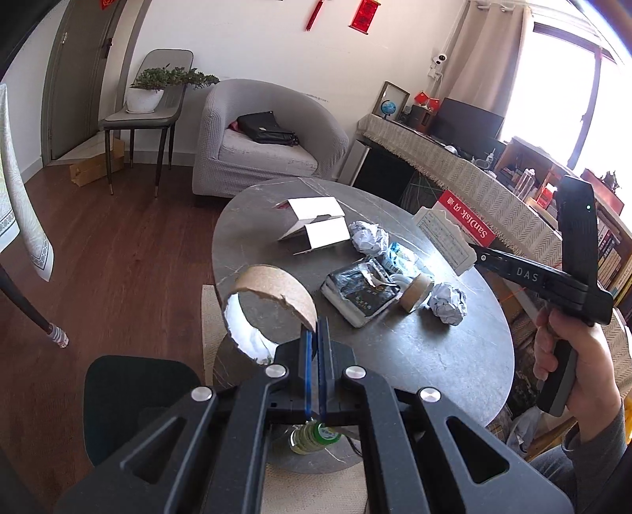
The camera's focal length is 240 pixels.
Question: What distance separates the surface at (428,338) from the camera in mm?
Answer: about 234 mm

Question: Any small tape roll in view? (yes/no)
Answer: yes

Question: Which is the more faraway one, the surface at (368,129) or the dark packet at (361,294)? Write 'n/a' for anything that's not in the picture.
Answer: the surface at (368,129)

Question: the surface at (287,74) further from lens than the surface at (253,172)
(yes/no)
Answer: yes

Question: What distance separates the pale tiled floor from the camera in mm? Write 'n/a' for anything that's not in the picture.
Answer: n/a

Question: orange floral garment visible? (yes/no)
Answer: no

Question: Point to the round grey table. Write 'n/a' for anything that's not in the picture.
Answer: (414,356)

